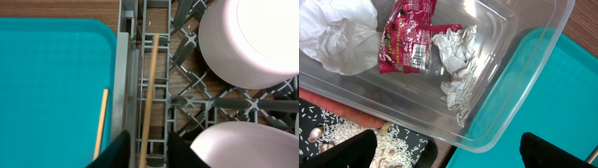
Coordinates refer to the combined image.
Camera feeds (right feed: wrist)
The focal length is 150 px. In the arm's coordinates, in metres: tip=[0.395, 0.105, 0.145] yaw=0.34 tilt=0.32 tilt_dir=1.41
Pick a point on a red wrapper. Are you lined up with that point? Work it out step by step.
Red wrapper: at (407, 37)
Going straight down, the gripper lands at: (433, 89)
Gap right in the image ≈ -0.036 m
Gap up in the image ≈ 0.075 m
Image right, in the arm's axes = (cos(yaw), sin(yaw)) = (cos(0.34), sin(0.34)) = (0.943, 0.333)
Image up, in the arm's axes = (-sin(yaw), cos(yaw)) = (-0.333, 0.943)
Move = gap right × image right + gap up × image up = -0.036 × (0.943, 0.333) + 0.075 × (-0.333, 0.943) = (-0.059, 0.059) m
New position = tip + move = (0.395, 0.105) + (-0.059, 0.059) = (0.336, 0.164) m
Length of the move = √((-0.059)² + 0.059²) = 0.083 m
Lined up (within 0.02 m)? 0.083 ≥ 0.02, so no
